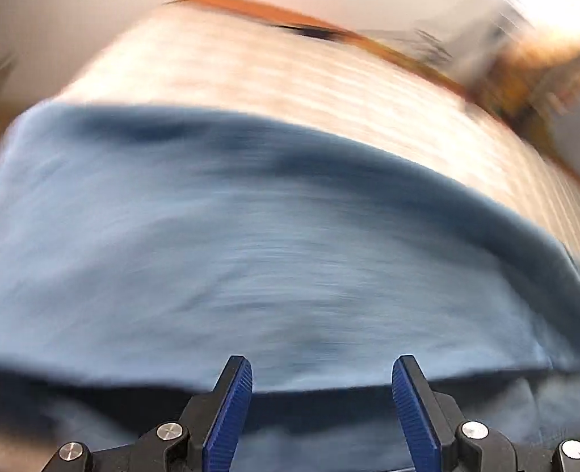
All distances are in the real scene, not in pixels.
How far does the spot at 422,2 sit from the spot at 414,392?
about 601 mm
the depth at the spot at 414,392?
about 84 mm
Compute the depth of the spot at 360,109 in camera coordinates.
about 335 mm
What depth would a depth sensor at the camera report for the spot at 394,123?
about 341 mm
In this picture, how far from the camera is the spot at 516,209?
about 345 mm
